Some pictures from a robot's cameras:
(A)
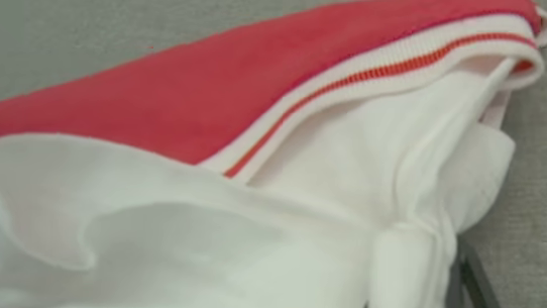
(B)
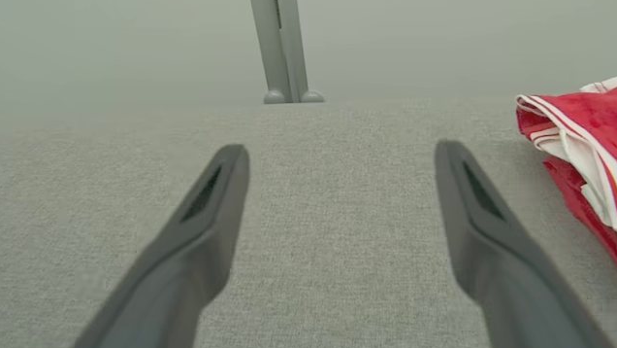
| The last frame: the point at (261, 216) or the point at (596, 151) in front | point at (596, 151) |
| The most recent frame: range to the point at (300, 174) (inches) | 15.5 |
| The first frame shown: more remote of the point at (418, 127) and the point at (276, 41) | point at (276, 41) |
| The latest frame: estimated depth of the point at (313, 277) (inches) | 12.1 |
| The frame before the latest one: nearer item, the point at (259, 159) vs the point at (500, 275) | point at (500, 275) |
